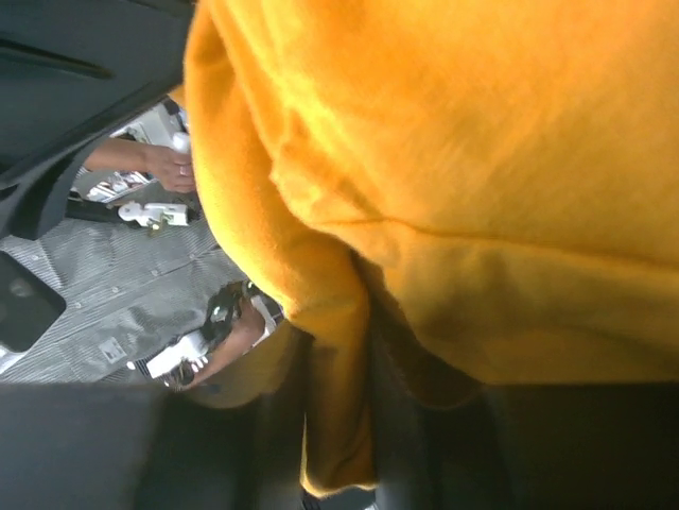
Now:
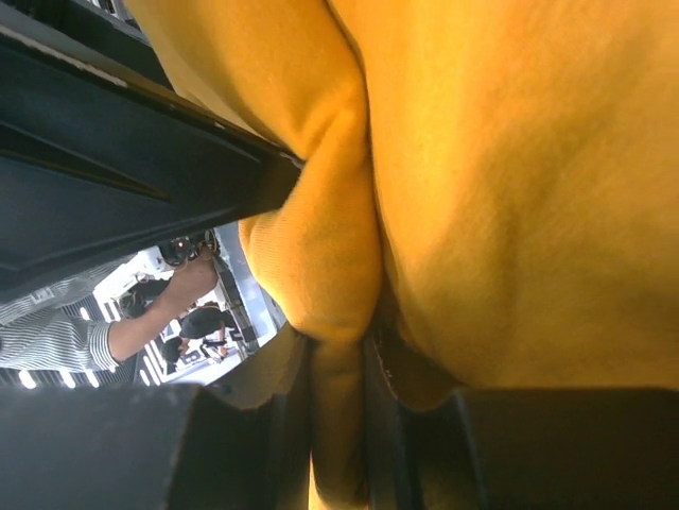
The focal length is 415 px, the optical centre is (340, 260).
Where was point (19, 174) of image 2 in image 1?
out of view
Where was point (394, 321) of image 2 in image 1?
moved
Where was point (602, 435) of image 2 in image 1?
on the gripper
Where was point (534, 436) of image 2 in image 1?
on the gripper
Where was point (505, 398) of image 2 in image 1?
on the gripper
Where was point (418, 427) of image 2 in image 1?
on the gripper
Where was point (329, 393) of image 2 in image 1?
moved
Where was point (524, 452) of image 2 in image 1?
on the gripper
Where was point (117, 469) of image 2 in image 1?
on the gripper
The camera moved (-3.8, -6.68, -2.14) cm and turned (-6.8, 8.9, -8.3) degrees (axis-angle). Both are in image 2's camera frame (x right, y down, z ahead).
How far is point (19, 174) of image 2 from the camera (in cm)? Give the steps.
Same point in image 1: out of view, so can't triangulate
Depth by eye ≈ 9.1 cm
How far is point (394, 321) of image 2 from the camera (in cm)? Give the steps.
Same point in image 1: it moved, so can't triangulate
Depth by eye ≈ 11.6 cm
